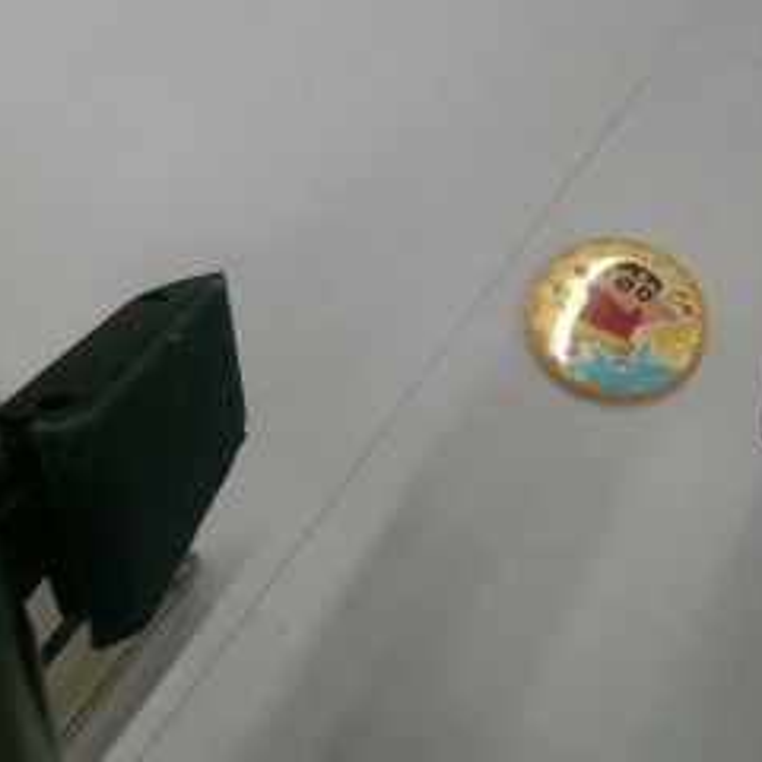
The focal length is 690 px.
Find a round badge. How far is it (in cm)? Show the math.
Location: (617, 319)
Endpoints: (528, 319), (706, 319)
Span in pixels = 706 - 528 = 178 px
Actual span ~ 4.4 cm
Distance = focal length * actual span / span in pixels = 690 * 4.4 / 178 = 17.1 cm
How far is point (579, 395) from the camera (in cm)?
16.7
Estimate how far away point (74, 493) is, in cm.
6.8
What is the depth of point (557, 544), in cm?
15.2
